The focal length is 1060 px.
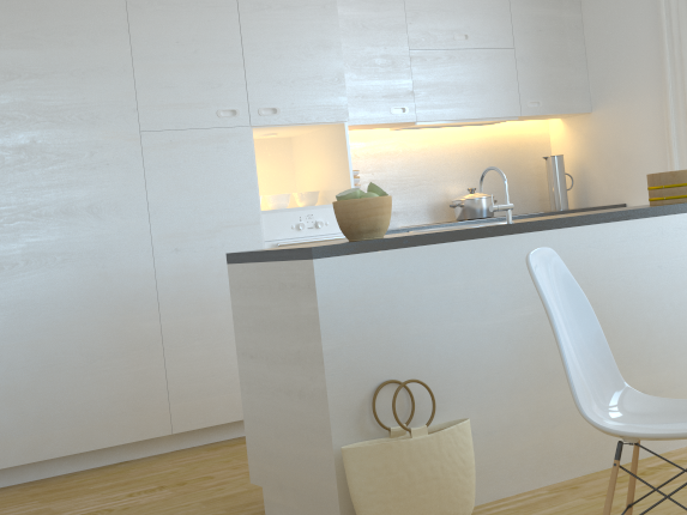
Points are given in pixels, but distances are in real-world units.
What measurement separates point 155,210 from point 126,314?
52cm

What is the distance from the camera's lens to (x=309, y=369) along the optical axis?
3456 mm

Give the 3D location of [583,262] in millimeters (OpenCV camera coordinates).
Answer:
(885, 19, 4013)

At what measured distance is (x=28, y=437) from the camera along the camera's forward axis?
4637 mm

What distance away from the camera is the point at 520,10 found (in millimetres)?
6595

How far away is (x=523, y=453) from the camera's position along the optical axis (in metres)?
3.82

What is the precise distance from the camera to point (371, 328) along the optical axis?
3483 mm

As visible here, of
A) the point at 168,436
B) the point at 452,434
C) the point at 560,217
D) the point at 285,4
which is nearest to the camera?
the point at 452,434

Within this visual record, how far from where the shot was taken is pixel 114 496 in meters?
4.30

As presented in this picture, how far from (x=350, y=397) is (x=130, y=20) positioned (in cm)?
243

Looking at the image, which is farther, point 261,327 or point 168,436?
point 168,436

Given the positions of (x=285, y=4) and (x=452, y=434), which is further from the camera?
(x=285, y=4)

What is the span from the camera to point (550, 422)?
390 cm

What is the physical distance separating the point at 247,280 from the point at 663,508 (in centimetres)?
156

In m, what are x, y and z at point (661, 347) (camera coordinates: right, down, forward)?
(1.23, 0.35, 4.23)

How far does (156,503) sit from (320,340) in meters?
1.21

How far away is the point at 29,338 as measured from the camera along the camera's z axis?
4.66m

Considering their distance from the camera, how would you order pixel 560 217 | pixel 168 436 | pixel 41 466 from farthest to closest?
pixel 168 436
pixel 41 466
pixel 560 217

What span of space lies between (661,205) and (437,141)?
8.07ft

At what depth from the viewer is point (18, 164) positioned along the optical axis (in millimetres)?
4648

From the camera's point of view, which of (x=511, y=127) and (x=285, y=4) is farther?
(x=511, y=127)

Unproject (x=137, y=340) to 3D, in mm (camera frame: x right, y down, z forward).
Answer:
(-969, 392, 4938)

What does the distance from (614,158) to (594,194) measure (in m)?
0.29
